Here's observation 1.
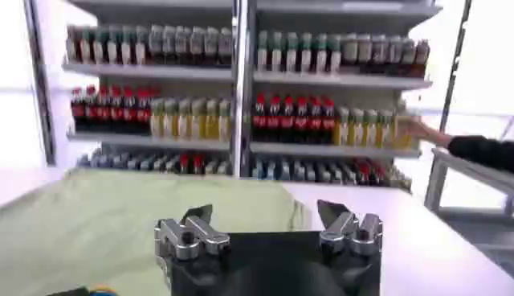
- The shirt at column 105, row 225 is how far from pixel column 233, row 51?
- Approximately 1.02 metres
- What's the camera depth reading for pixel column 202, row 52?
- Approximately 1.37 metres
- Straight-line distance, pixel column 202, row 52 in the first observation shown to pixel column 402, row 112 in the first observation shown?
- Approximately 1.10 metres
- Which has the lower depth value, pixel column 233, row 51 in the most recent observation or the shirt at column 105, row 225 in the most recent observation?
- The shirt at column 105, row 225 in the most recent observation
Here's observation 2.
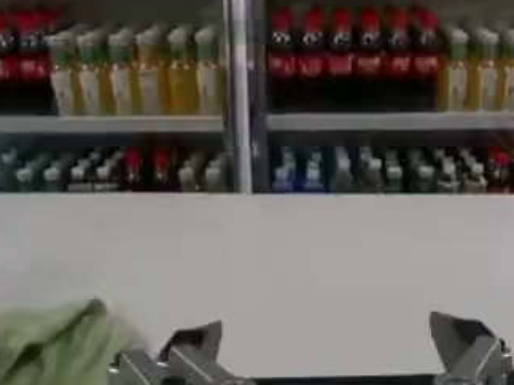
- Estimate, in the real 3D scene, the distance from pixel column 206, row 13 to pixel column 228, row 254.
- Approximately 1.22 metres
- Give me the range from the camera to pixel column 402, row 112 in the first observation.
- Approximately 1.41 metres
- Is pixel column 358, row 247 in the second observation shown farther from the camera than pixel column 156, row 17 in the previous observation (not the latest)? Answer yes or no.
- No
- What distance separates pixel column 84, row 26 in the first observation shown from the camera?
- Approximately 1.36 metres
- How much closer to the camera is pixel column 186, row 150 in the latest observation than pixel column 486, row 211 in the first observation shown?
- 0.57 metres
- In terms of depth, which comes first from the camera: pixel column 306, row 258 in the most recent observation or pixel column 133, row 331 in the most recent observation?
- Pixel column 133, row 331 in the most recent observation
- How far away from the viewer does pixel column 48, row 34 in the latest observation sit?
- Approximately 1.42 metres
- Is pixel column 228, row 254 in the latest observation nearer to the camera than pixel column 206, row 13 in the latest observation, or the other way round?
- Pixel column 228, row 254 in the latest observation
